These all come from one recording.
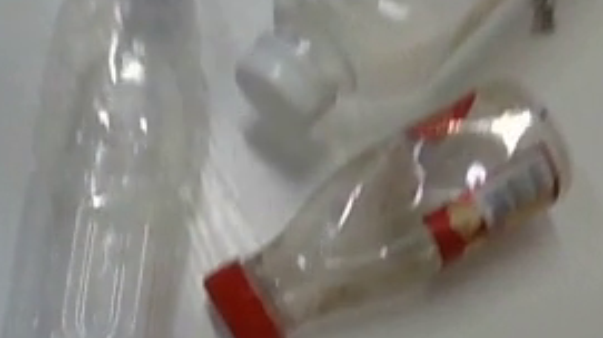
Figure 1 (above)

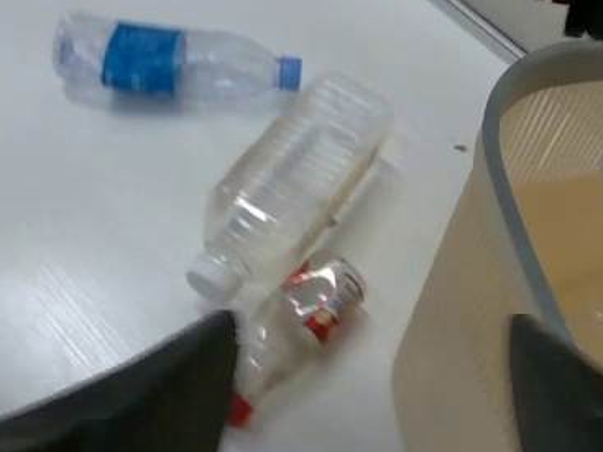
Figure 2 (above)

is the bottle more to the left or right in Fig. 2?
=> Left.
